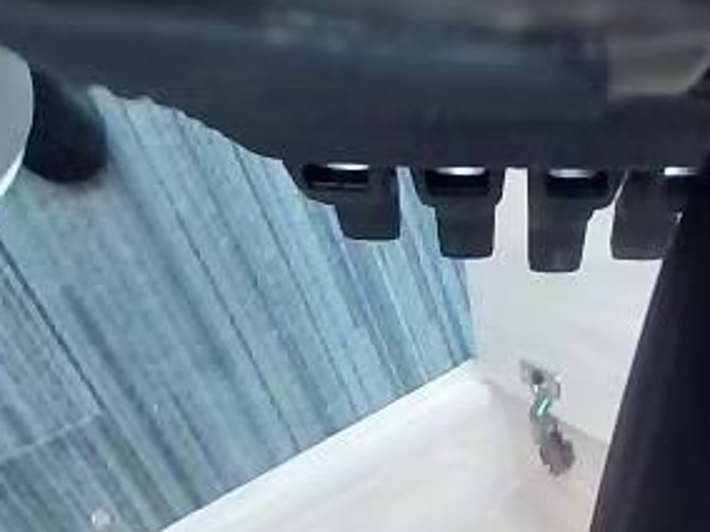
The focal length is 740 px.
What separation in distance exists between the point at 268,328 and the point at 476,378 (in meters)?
0.200

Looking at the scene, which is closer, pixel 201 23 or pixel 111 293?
pixel 201 23

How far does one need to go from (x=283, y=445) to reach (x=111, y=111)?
31.3 centimetres

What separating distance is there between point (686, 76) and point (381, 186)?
75mm

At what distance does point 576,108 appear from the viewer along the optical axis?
0.064 metres

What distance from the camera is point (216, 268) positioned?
2.172 feet

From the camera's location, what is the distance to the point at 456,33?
2.10 inches

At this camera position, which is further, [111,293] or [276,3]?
[111,293]

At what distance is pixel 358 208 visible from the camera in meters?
0.133

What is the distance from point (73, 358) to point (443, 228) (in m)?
0.549

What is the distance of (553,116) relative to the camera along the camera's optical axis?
68 mm

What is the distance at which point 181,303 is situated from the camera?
0.658 m

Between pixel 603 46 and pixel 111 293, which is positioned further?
pixel 111 293

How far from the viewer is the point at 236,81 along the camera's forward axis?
6.9cm

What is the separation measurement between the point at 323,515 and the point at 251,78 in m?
0.634

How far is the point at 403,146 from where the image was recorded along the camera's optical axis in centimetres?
8.5

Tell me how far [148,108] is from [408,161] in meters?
0.565

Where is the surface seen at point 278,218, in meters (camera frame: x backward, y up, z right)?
(-0.673, 0.039, -0.062)

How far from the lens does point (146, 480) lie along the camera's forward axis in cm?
67.1

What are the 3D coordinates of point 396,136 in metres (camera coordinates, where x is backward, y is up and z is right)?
(-0.082, 0.014, 0.005)

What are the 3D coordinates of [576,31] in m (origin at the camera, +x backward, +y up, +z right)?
(-0.051, 0.016, 0.015)
